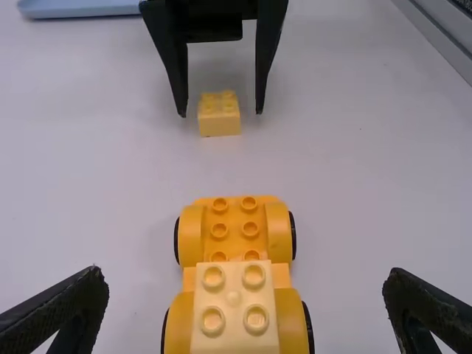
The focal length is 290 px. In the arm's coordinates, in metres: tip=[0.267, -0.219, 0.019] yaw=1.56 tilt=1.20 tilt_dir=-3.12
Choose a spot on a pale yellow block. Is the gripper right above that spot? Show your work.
Pale yellow block: at (234, 310)
Going straight down, the gripper lands at: (248, 305)
Offset right in the picture ~ -0.006 m
Offset up in the picture ~ -0.002 m
Picture right, in the arm's axes = (cos(yaw), sin(yaw)) = (cos(1.56), sin(1.56)) = (0.011, 1.000)
Picture up, in the arm's axes = (-sin(yaw), cos(yaw)) = (-1.000, 0.011)
Move = offset right * picture right + offset up * picture up = -0.006 * (0.011, 1.000) + (-0.002) * (-1.000, 0.011) = (0.002, -0.006) m
New position = tip + move = (0.267, -0.219) + (0.002, -0.006) = (0.269, -0.225) m
Distance to move = sqrt(0.002**2 + (-0.006)**2) = 0.006 m
Lined up (within 0.02 m)? 0.006 < 0.02, so yes
